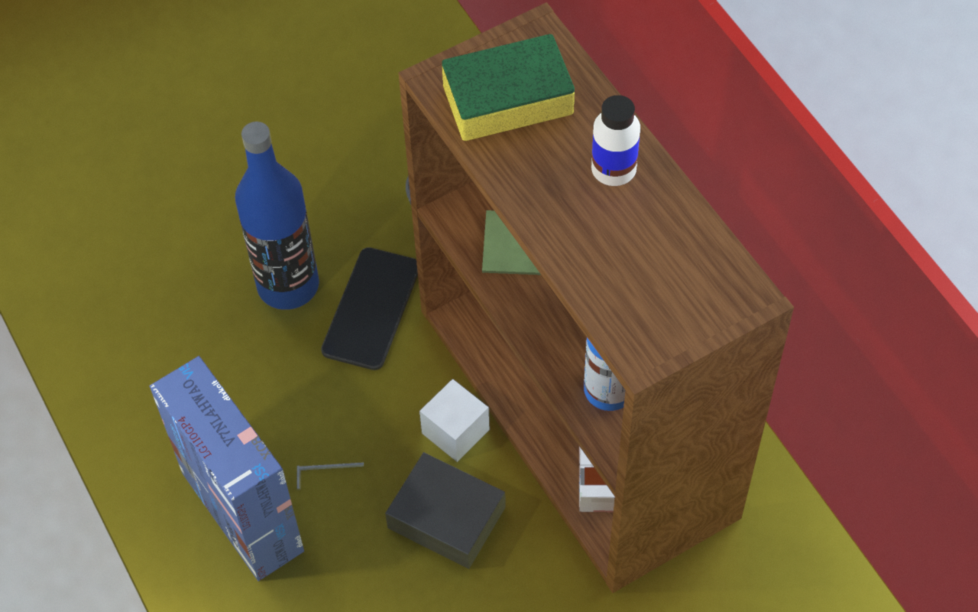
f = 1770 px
depth difference (the bottle at (275,225) farther than the surface at (526,210)) - 0.33 m
extra depth of the hex key at (322,467) over the surface at (727,277) - 0.41 m
the cube at (454,420) camera distance - 1.99 m
the surface at (357,369) depth estimate - 2.08 m
farther target (the box at (228,467), the surface at (98,128)) - the surface at (98,128)
the surface at (13,496)/the surface at (453,388) farther from lens - the surface at (13,496)
distance camera to the surface at (447,480) - 1.96 m
